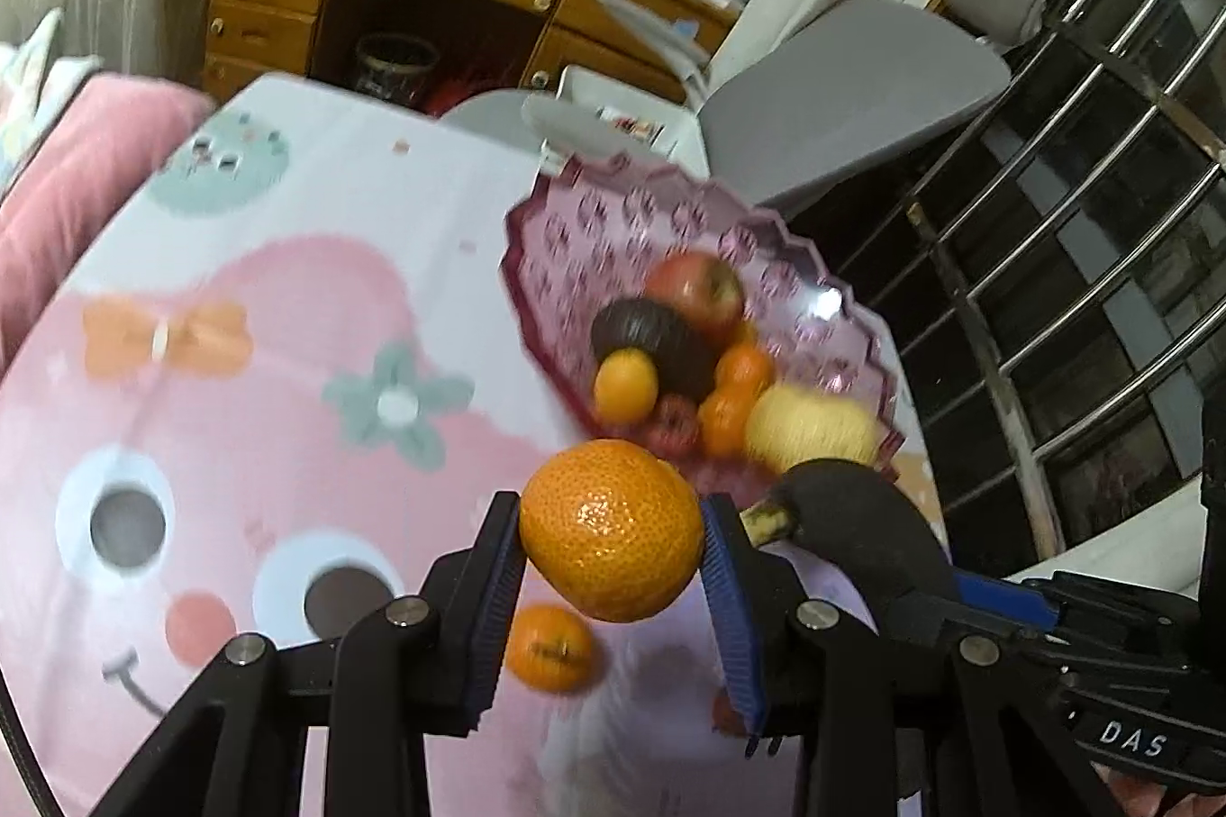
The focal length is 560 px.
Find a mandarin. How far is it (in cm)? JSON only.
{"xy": [613, 530], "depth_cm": 9.9}
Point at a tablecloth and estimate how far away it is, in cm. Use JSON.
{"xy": [293, 264], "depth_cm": 28.2}
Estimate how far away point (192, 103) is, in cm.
48.1
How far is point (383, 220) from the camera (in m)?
0.33
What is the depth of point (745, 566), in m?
0.09
